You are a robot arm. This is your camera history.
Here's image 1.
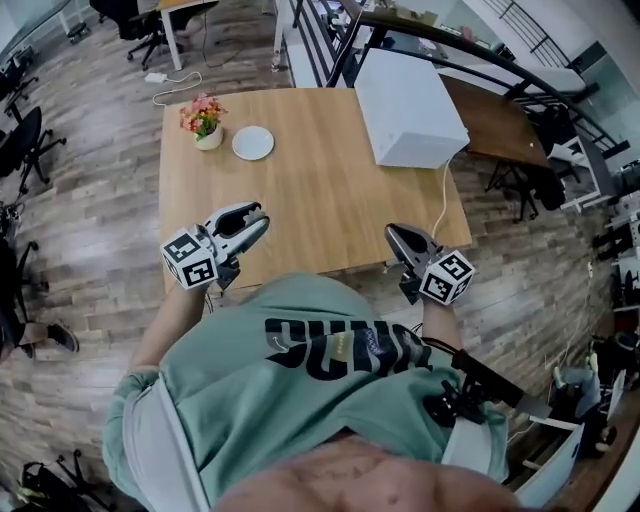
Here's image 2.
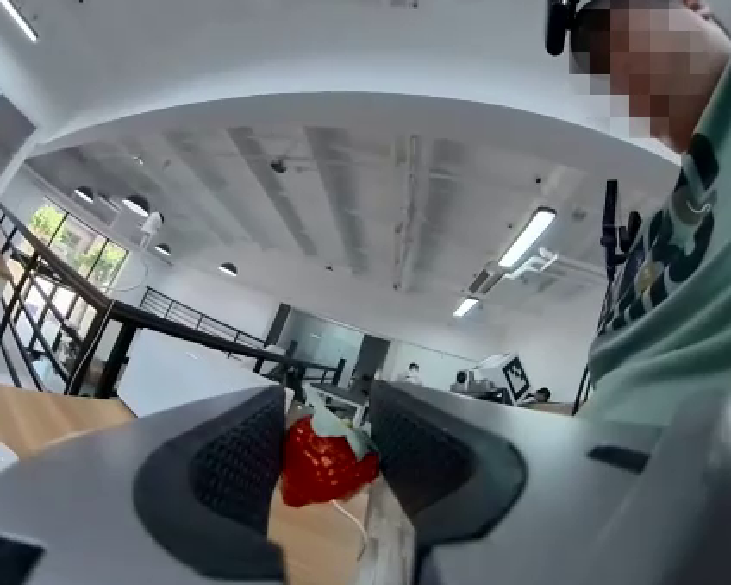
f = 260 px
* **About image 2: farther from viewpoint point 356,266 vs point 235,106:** Point 356,266
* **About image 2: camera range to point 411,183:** 2.95m
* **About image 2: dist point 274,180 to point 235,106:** 3.40m
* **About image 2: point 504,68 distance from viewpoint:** 0.89m
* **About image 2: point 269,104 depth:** 1.02m
